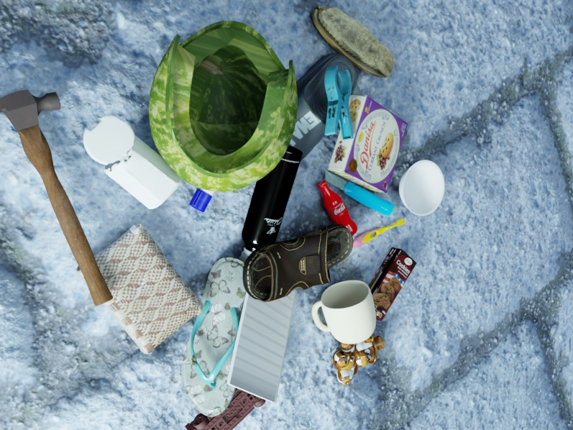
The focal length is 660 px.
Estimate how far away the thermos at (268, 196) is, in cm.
112.4
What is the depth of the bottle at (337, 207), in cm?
123.3
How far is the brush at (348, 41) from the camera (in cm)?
119.8
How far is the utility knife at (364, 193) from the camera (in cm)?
126.4
